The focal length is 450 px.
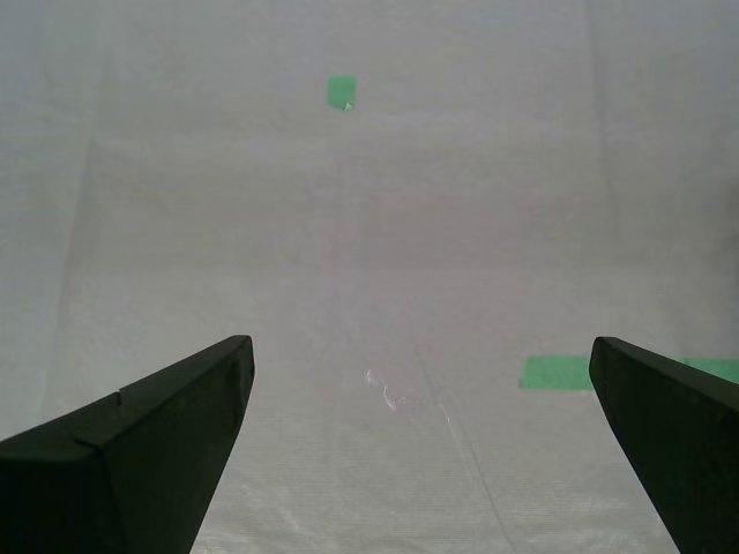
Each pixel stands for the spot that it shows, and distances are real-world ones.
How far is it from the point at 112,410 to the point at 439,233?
224 millimetres

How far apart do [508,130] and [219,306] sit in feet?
0.686

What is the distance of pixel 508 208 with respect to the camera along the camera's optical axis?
276 millimetres

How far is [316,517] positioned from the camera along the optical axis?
0.787 ft

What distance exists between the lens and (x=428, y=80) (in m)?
0.297

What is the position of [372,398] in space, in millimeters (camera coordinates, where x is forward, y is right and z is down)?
(253, -4, 65)

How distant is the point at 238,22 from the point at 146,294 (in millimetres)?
198

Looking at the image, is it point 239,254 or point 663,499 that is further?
point 239,254

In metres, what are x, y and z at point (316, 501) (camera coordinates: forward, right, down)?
(0.242, -0.033, 0.118)

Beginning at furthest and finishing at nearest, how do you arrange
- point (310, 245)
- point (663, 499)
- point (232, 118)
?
1. point (232, 118)
2. point (310, 245)
3. point (663, 499)

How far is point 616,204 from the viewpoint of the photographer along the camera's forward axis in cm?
27.5

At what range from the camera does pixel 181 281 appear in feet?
0.889

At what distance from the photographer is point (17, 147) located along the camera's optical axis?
11.63 inches

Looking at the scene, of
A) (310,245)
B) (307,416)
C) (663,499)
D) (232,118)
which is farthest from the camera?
(232,118)

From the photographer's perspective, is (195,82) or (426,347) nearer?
(426,347)

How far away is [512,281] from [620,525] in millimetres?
141

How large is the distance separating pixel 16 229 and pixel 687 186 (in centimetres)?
42.1

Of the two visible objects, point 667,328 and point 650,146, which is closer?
point 667,328

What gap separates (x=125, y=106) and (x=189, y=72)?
0.049m

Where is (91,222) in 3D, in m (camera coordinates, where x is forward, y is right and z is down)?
(0.282, -0.181, -0.038)

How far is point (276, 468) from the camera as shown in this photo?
246 mm

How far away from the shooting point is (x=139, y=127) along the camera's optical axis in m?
0.295

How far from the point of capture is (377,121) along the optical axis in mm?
290
